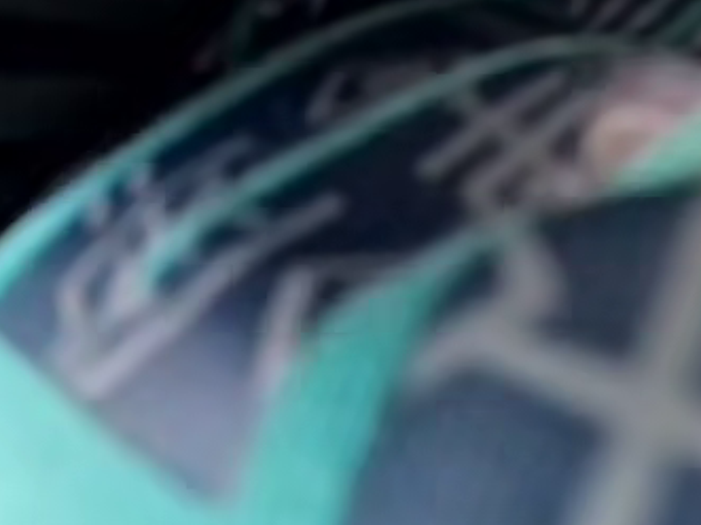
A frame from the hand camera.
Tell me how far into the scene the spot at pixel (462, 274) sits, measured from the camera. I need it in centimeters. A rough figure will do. 6 cm
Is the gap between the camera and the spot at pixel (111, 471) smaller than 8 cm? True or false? True
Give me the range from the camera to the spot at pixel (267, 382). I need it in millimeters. 60 mm
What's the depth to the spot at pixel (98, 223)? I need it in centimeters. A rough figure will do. 7 cm
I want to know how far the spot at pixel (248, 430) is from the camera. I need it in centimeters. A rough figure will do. 6 cm
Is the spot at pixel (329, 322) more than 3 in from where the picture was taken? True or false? False
